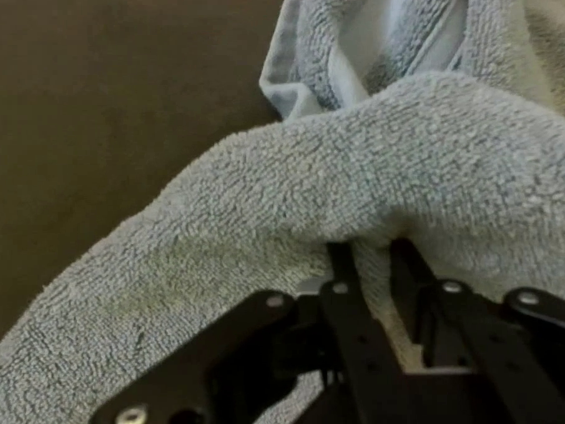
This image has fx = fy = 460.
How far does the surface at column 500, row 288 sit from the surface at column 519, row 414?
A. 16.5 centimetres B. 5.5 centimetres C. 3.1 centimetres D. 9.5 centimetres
D. 9.5 centimetres
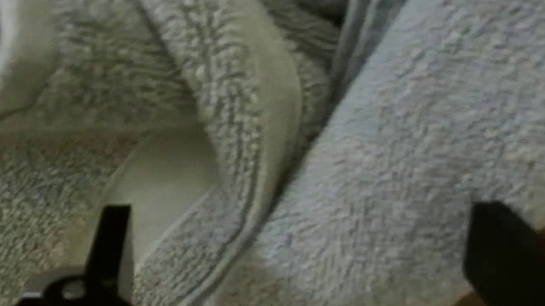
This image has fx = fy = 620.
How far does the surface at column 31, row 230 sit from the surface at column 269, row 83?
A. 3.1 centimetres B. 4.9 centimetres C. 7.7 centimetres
C. 7.7 centimetres
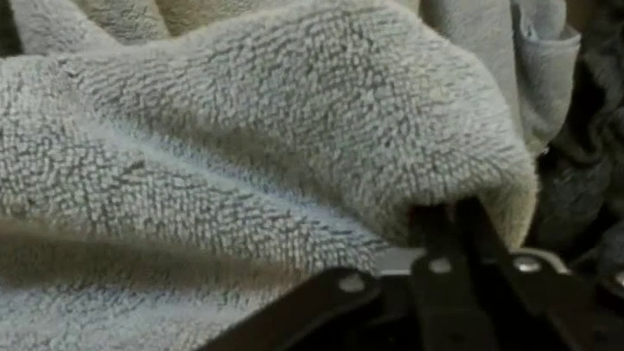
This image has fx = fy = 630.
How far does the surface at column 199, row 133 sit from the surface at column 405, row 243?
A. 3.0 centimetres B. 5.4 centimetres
B. 5.4 centimetres
